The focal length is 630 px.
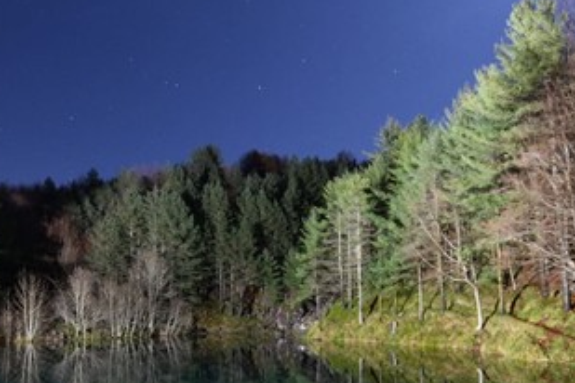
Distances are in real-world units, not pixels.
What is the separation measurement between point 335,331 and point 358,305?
131 inches

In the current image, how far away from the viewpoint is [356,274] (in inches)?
2406

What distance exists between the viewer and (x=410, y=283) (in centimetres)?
5335

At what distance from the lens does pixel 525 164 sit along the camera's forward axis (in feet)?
101

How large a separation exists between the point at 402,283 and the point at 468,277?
14.9 m

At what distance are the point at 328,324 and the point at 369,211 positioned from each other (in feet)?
39.7

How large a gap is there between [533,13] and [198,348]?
39.7 metres

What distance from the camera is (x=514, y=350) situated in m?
34.2

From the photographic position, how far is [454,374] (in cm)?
2934

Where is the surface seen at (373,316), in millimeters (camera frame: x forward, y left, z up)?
(55757, -7926, -11550)

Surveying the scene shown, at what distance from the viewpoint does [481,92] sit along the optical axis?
131 ft

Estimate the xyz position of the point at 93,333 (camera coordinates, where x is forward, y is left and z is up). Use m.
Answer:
(70.03, 20.99, -15.91)

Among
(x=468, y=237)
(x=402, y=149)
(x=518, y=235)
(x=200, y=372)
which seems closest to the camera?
(x=518, y=235)

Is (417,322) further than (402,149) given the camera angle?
No

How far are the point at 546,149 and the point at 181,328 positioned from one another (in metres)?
56.8

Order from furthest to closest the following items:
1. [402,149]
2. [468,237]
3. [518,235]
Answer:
[402,149]
[468,237]
[518,235]

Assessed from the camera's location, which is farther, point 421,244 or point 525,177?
point 421,244

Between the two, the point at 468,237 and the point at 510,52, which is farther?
the point at 468,237

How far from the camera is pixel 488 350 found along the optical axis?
37402mm

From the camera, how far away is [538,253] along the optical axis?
102ft

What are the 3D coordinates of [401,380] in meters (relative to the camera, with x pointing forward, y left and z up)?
(28.95, -5.52, -9.15)

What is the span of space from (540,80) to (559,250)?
37.7ft

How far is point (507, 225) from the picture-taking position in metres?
32.1
